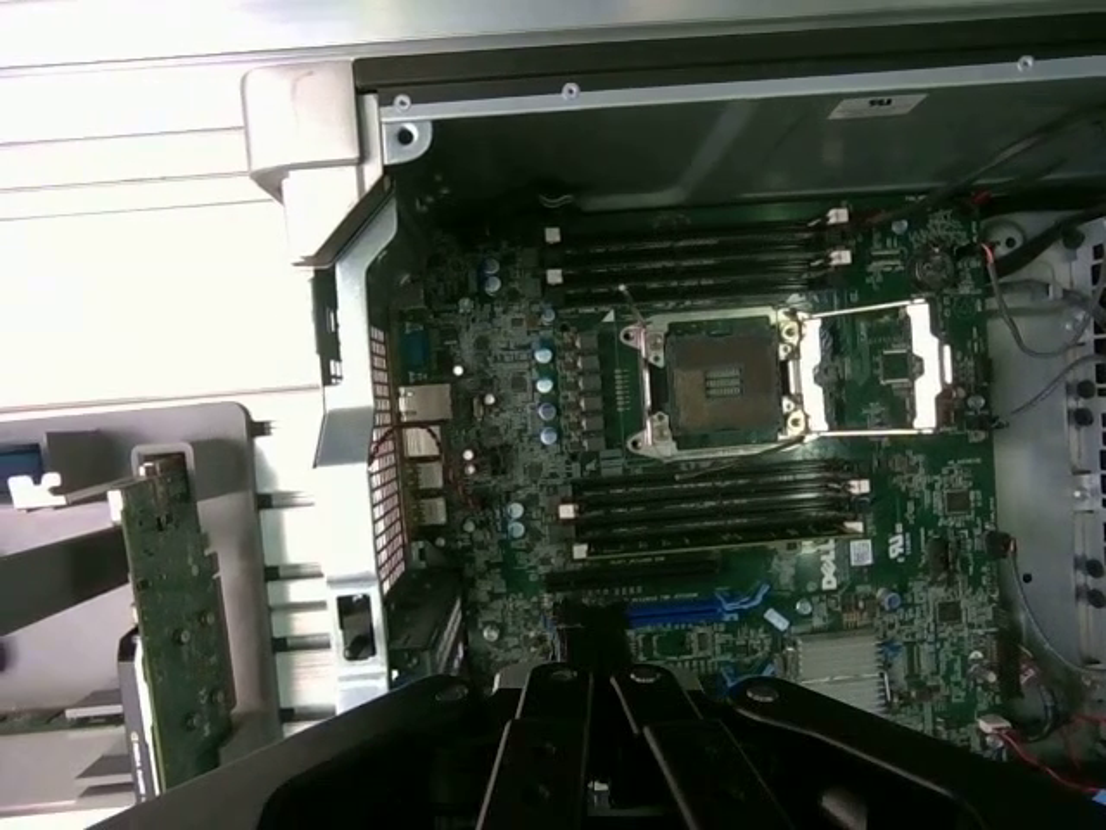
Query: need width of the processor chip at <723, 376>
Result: 5.6 centimetres.
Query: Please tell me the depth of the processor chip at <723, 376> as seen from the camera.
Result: 35.0 centimetres.
